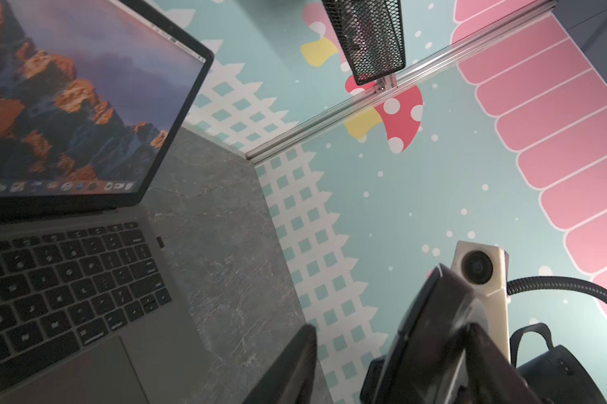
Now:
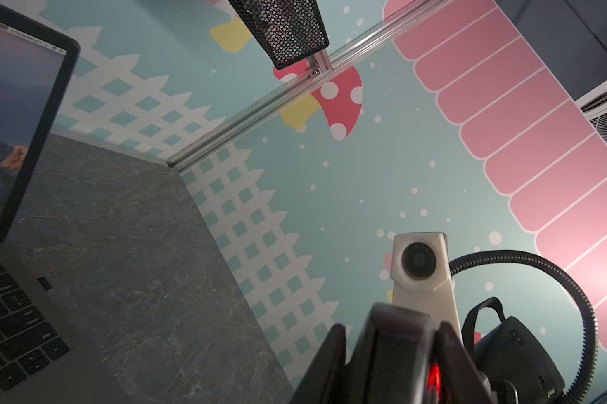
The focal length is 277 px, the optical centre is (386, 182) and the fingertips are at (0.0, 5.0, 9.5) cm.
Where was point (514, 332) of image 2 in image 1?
[562, 361]
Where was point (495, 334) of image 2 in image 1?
[540, 360]
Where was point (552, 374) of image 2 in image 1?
out of view
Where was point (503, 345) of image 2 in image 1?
[548, 370]
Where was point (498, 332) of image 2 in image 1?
[544, 358]
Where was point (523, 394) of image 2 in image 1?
out of view
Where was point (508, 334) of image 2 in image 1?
[555, 362]
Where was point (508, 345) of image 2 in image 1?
[554, 372]
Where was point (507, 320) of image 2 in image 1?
[555, 348]
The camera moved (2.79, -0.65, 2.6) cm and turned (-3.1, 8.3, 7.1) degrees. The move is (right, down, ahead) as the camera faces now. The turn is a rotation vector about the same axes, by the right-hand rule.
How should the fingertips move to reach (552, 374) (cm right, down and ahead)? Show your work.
Same point in image 1: out of view, so can't triangulate
Estimated depth ≈ 19.7 cm
Right of the camera ≈ 11.8 cm
Down from the camera ≈ 12.8 cm
From the fingertips = (right, down, depth) − fingertips = (11.8, 12.8, 19.7) − (0.0, 5.0, 9.5) = (11.8, 7.8, 10.2) cm
Between the fingers? no
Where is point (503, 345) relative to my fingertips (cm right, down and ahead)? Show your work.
Same point in image 1: (548, 370)
Lens distortion: small
Without the rotation = (548, 370) rotated by (3.1, -8.3, -7.1) degrees = (512, 320)
Disparity in y = 320 − 345 = -25 px
Pixels from centre = 320 − 182 = 138 px
Depth = (focal length × move down − pixels from centre × move ahead) ÷ disparity = (277 × (-0.65) − 138 × 2.6) ÷ (-25) = (-180.05 − 358.8) ÷ (-25) = -538.85 ÷ (-25) = 21.6 cm
Right of the camera ≈ 9.1 cm
Down from the camera ≈ 11.9 cm
From the fingertips = (right, down, depth) − fingertips = (9.1, 11.9, 21.6) − (0.0, 5.0, 9.5) = (9.1, 6.9, 12.1) cm
Between the fingers? no
